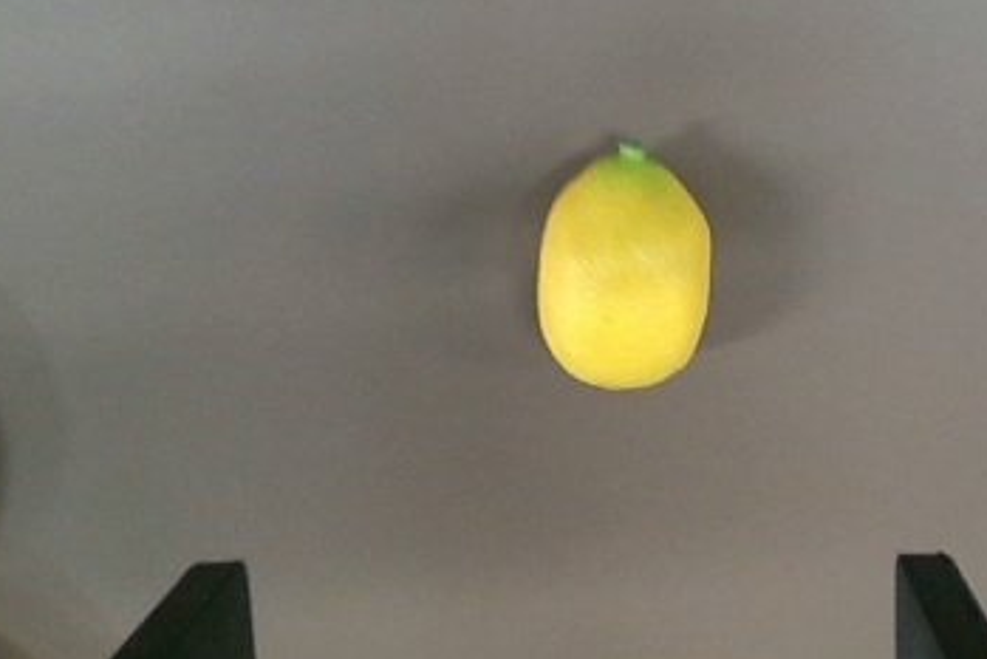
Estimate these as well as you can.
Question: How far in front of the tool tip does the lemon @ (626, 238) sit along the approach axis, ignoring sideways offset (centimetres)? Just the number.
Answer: 21

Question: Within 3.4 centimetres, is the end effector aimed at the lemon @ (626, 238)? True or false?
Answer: true

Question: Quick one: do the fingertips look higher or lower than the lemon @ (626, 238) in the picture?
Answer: lower

